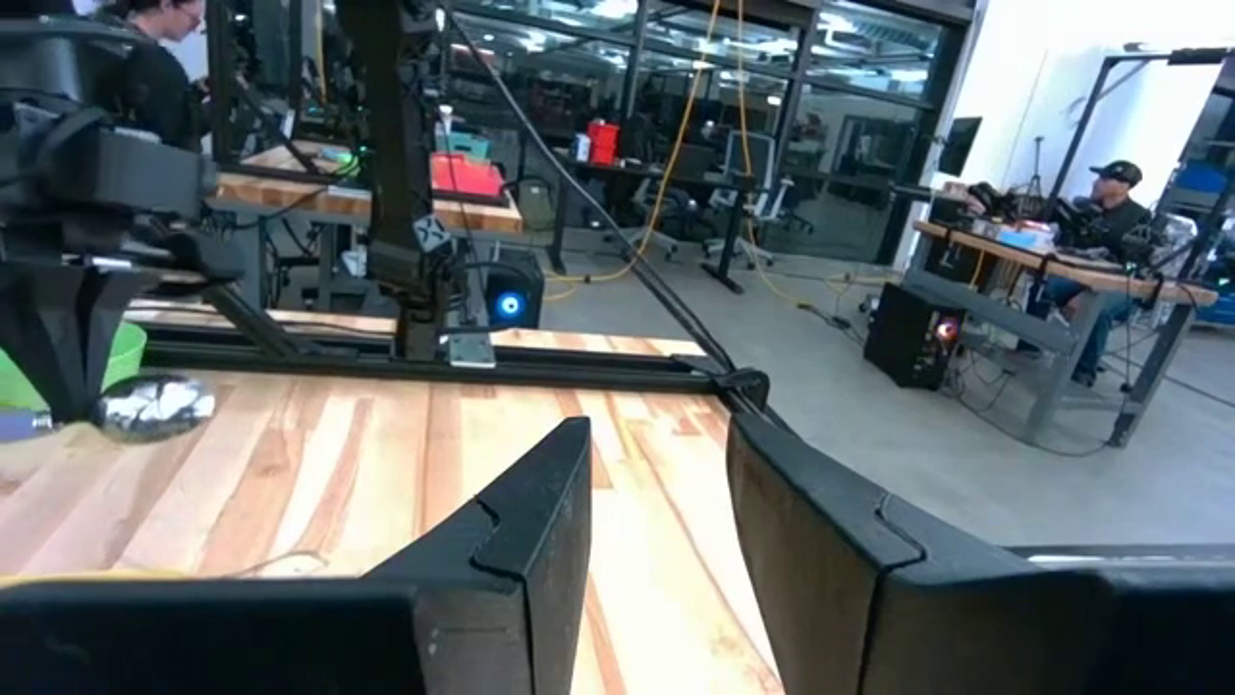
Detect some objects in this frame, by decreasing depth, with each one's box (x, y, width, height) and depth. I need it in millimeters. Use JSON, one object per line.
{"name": "office chair", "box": [778, 181, 36, 55], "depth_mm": 5337}
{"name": "office chair", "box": [704, 131, 89, 139], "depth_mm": 5123}
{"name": "office chair", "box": [633, 145, 83, 116], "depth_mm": 4517}
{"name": "black monitor", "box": [672, 143, 44, 38], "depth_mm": 4517}
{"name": "office chair", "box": [619, 114, 74, 147], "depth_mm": 4262}
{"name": "red box", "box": [587, 124, 32, 40], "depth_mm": 4092}
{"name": "black monitor", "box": [938, 118, 44, 58], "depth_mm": 3776}
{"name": "black tripod", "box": [1017, 135, 27, 85], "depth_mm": 3455}
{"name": "black baseball cap", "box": [1090, 160, 52, 27], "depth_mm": 3390}
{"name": "black computer tower", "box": [864, 284, 101, 106], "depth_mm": 3355}
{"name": "wooden workbench", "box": [913, 222, 305, 85], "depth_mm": 2799}
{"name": "black computer tower", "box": [484, 249, 60, 79], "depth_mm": 2439}
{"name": "wooden workbench", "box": [0, 373, 782, 322], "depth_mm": 509}

